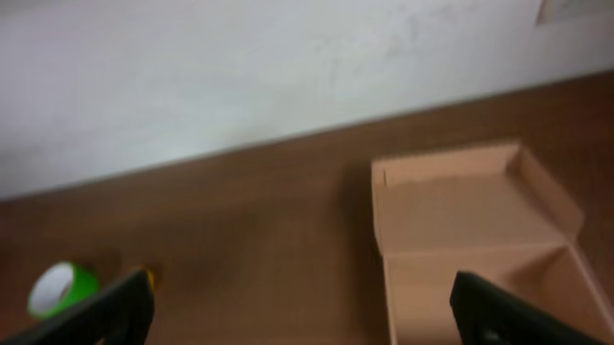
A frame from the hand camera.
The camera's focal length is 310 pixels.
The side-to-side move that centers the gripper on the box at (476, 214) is 21 cm to the right.
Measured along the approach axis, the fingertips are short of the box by 25 cm.
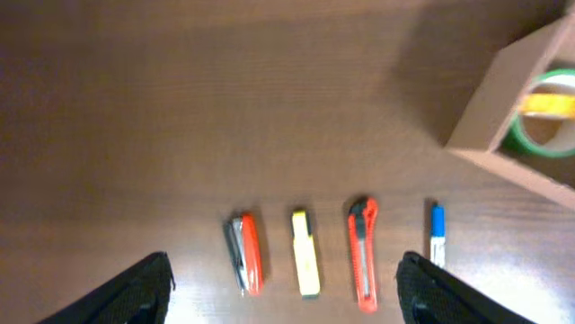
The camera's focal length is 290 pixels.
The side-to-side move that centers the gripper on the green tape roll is 30 cm to the right.
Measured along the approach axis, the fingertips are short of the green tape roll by 22 cm.
